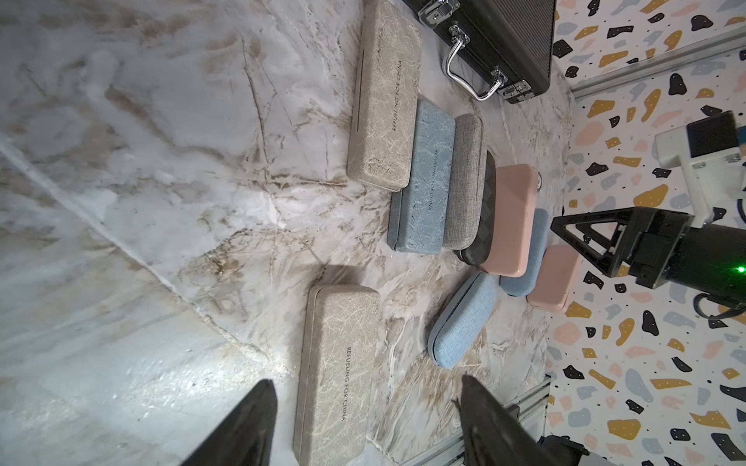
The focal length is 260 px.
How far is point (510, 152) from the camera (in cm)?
49.1
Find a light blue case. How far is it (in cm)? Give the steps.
Pixel: (467, 311)
Endpoints: (435, 362), (490, 275)
Apparent size = sqrt((490 - 435)^2 + (362 - 275)^2) = 103 px
Physical size: about 15.0 cm
Depth = focal length * physical size / apparent size = 260 * 15.0 / 103 = 37.9 cm
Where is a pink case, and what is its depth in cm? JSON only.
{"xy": [516, 178], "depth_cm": 39.9}
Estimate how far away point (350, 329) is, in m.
0.246
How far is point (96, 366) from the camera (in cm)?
16.8
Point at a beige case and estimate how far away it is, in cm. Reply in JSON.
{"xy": [387, 83], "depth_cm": 25.7}
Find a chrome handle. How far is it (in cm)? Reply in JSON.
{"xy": [459, 39], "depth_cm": 33.0}
